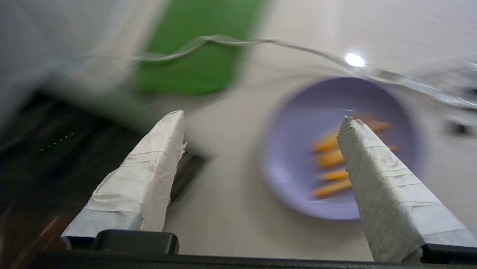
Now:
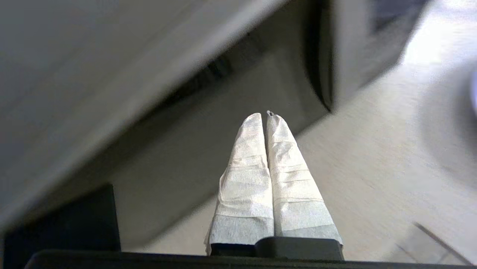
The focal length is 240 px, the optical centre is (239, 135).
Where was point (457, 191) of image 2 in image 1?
[284, 251]
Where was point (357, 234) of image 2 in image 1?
out of view
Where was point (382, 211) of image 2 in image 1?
out of view
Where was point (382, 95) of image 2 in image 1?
[222, 171]
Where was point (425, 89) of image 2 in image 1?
[251, 158]
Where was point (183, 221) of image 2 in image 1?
out of view
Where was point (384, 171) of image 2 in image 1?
[229, 244]
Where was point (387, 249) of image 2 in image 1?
out of view
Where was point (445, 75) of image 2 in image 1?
[264, 142]
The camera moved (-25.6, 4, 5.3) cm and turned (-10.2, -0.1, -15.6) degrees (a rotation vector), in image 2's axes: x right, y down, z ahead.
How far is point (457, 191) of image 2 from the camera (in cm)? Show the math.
Same point in image 1: (284, 251)
Lens distortion: small
Without the rotation = (284, 251) rotated by (10.2, 0.1, 15.6) degrees = (256, 210)
Parallax in x = 256 − 457 = -201 px
Pixels from centre = 256 − 239 = 17 px
Depth = (focal length × move right − pixels from centre × move ahead) ÷ parallax = (240 × (-25.6) − 17 × 5.3) ÷ (-201) = (-6144 − 90.1) ÷ (-201) = -6234.1 ÷ (-201) = 31.0 cm
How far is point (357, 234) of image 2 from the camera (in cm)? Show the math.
Same point in image 1: out of view, so can't triangulate
Depth by eye ≈ 32.1 cm
